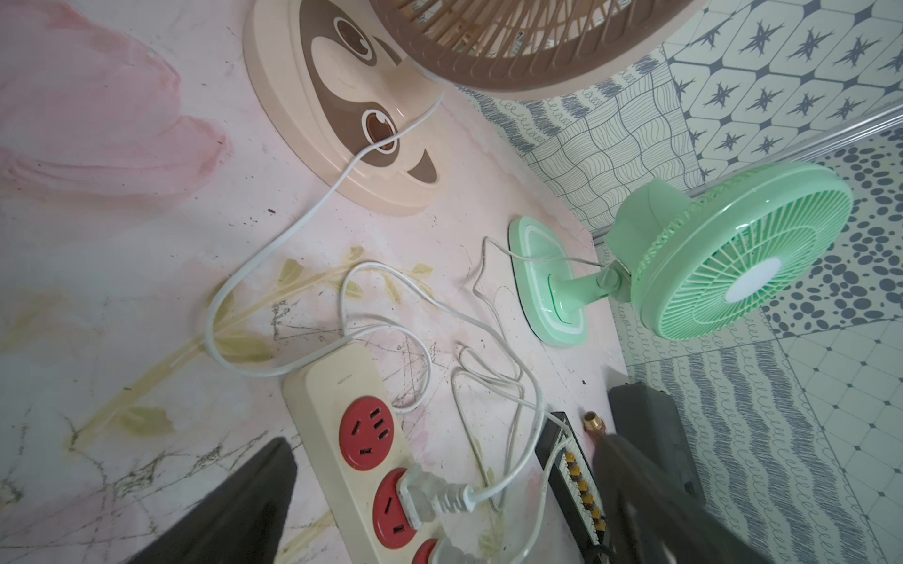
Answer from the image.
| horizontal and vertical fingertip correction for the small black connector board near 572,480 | right 15 centimeters, down 28 centimeters |
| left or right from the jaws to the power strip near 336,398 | left |
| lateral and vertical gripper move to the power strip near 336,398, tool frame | left 6 centimeters, down 5 centimeters |
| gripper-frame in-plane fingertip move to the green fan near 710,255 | right 25 centimeters, down 3 centimeters |
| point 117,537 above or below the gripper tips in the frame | below |
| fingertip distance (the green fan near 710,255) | 33 centimeters |
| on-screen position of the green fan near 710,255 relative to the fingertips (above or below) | above |
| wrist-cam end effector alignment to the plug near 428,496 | left 1 centimeter, down 9 centimeters |
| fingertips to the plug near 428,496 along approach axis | 4 centimeters |
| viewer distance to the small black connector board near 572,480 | 37 centimeters |
